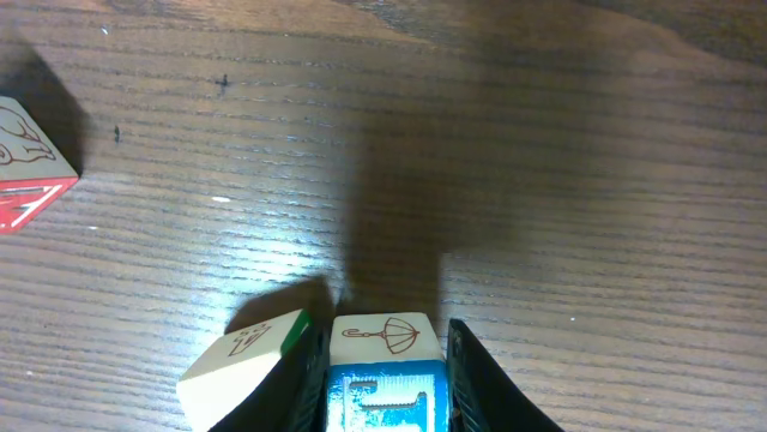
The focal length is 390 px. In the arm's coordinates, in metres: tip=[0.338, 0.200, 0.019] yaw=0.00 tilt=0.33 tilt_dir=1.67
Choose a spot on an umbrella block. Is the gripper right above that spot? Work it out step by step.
Umbrella block: pixel (381, 340)
Going straight down, the gripper lands at: (379, 357)
Error right in the image ≈ 0.000 m
Error up in the image ≈ 0.002 m
Image right, in the arm's axes = (cos(yaw), sin(yaw)) = (cos(0.00), sin(0.00)) = (1.000, 0.000)
Image up, in the arm's axes = (-sin(yaw), cos(yaw)) = (0.000, 1.000)
Move = error right * image right + error up * image up = 0.000 * (1.000, 0.000) + 0.002 * (0.000, 1.000) = (0.000, 0.002) m
New position = tip + move = (0.338, 0.200) + (0.000, 0.002) = (0.338, 0.202) m
Length of the move = sqrt(0.000^2 + 0.002^2) = 0.002 m
Lined up (within 0.02 m)? 0.002 < 0.02, so yes
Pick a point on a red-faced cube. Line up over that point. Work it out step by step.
Red-faced cube: pixel (26, 167)
Going straight down, the gripper lands at: (379, 357)
Error right in the image ≈ -0.098 m
Error up in the image ≈ 0.046 m
Image right, in the arm's axes = (cos(yaw), sin(yaw)) = (cos(0.00), sin(0.00)) = (1.000, 0.000)
Image up, in the arm's axes = (-sin(yaw), cos(yaw)) = (0.000, 1.000)
Move = error right * image right + error up * image up = -0.098 * (1.000, 0.000) + 0.046 * (0.000, 1.000) = (-0.098, 0.046) m
New position = tip + move = (0.338, 0.200) + (-0.098, 0.046) = (0.240, 0.246) m
Length of the move = sqrt((-0.098)^2 + 0.046^2) = 0.108 m
Lined up already (within 0.02 m)? 0.108 >= 0.02, so no
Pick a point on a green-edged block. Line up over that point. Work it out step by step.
Green-edged block: pixel (246, 358)
Going straight down, the gripper lands at: (379, 357)
Error right in the image ≈ -0.037 m
Error up in the image ≈ -0.005 m
Image right, in the arm's axes = (cos(yaw), sin(yaw)) = (cos(0.00), sin(0.00)) = (1.000, 0.000)
Image up, in the arm's axes = (-sin(yaw), cos(yaw)) = (0.000, 1.000)
Move = error right * image right + error up * image up = -0.037 * (1.000, 0.000) + (-0.005) * (0.000, 1.000) = (-0.037, -0.005) m
New position = tip + move = (0.338, 0.200) + (-0.037, -0.005) = (0.301, 0.195) m
Length of the move = sqrt((-0.037)^2 + (-0.005)^2) = 0.037 m
Lined up already (within 0.02 m)? 0.037 >= 0.02, so no
